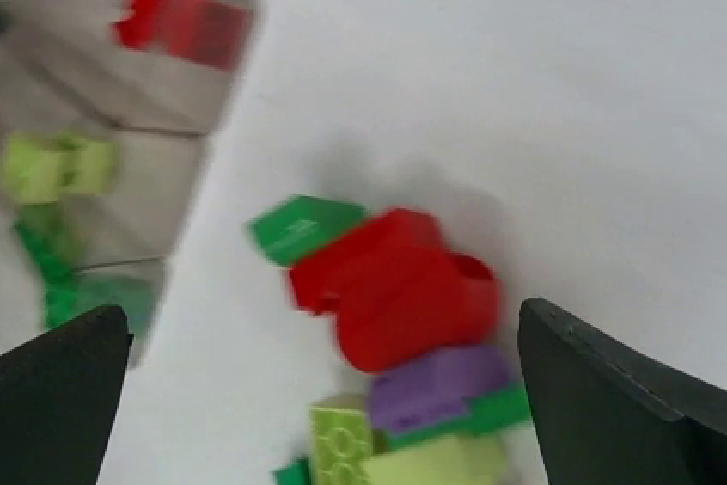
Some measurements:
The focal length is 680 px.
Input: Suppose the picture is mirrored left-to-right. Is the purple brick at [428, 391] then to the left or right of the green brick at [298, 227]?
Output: Left
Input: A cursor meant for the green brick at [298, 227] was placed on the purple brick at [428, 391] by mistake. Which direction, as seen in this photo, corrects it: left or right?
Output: Left
